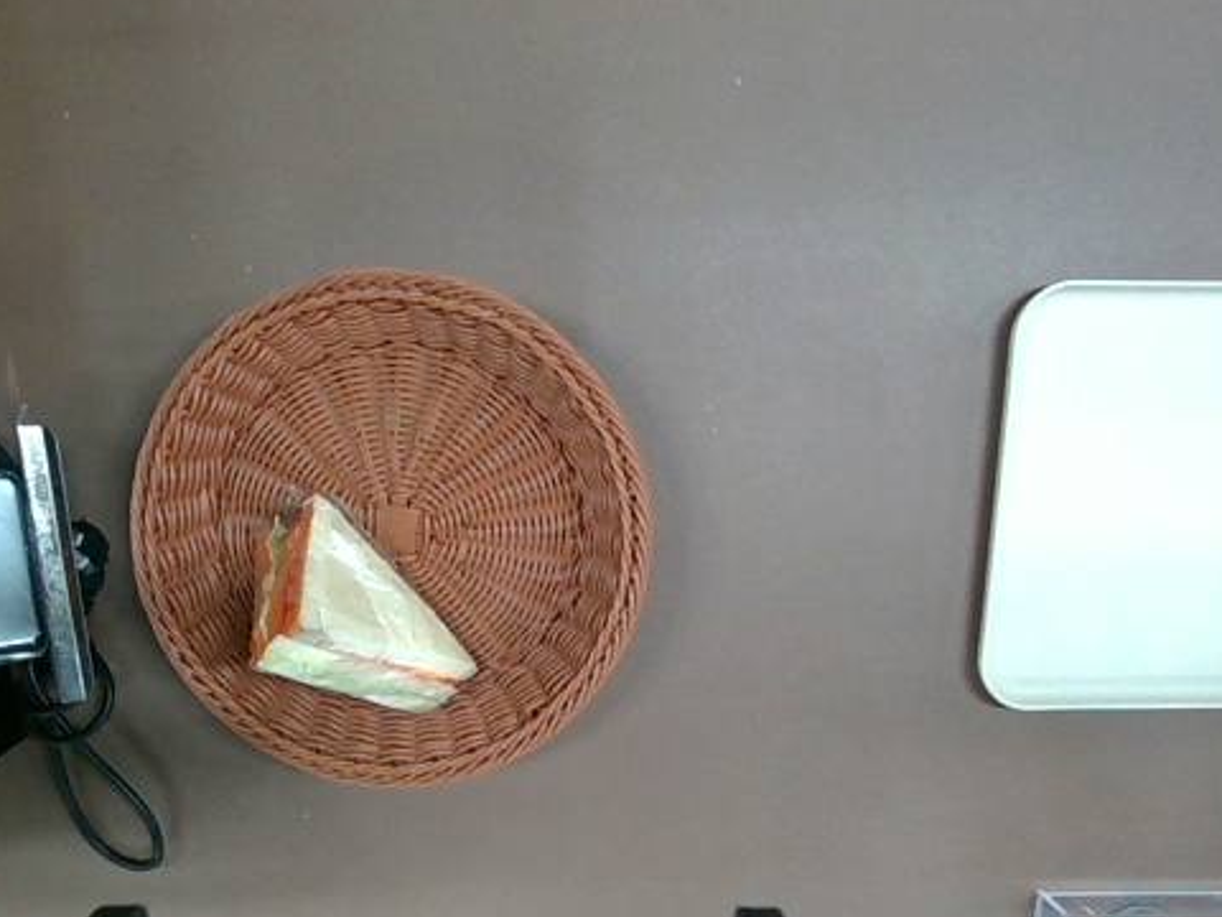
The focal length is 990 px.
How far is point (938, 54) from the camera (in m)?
0.557
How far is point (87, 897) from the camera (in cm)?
65.8
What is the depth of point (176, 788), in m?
0.642
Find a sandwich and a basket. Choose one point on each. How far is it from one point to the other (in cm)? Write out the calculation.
Sandwich: pixel (344, 627), depth ≈ 50.8 cm
Basket: pixel (411, 398), depth ≈ 57.5 cm
Difference across the image ≈ 13.4 cm
Depth difference = 57.5 - 50.8 = 6.7 cm
Total distance = sqrt(difference across the image^2 + depth difference^2) = sqrt(13.4^2 + 6.7^2) = 15.0 cm
